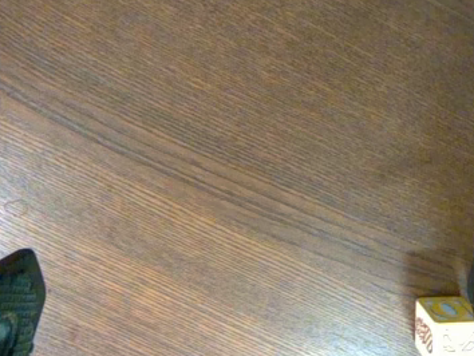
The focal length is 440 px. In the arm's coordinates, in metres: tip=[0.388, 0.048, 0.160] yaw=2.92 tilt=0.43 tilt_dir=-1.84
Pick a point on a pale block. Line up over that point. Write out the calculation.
Pale block: at (447, 336)
Where the gripper would land: (251, 165)
Error right in the image: about 0.111 m
Error up in the image: about -0.093 m
Image right, in the arm's axes = (cos(yaw), sin(yaw)) = (cos(2.92), sin(2.92)) = (-0.976, 0.220)
Image up, in the arm's axes = (-sin(yaw), cos(yaw)) = (-0.220, -0.976)
Move = error right * image right + error up * image up = 0.111 * (-0.976, 0.220) + (-0.093) * (-0.220, -0.976) = (-0.088, 0.115) m
New position = tip + move = (0.388, 0.048) + (-0.088, 0.115) = (0.300, 0.163) m
Length of the move = sqrt((-0.088)^2 + 0.115^2) = 0.145 m
Lined up already (within 0.02 m)? 0.145 >= 0.02, so no
